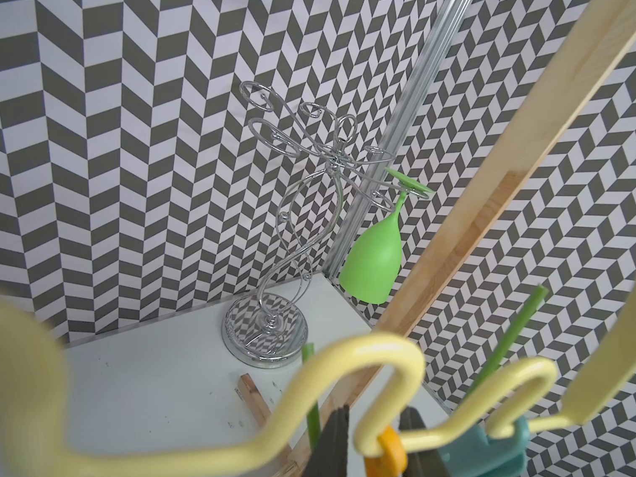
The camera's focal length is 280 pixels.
Pixel 85,56 is how far from the camera, in cm? Return JSON. Answer: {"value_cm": 26.9}
Work out how far pixel 57,123 is from the camera's viewpoint. Use cm. Return JSON. Answer: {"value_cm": 28.4}
Is pixel 221,280 farther from the camera than pixel 52,197? Return JSON. Answer: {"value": true}
Measure pixel 57,123 to pixel 85,56, straight line. Use cm. Return JSON. Answer: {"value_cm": 6.0}
From this vantage point, how far off is pixel 574,269, in cm? Return JSON. Answer: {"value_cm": 39.0}
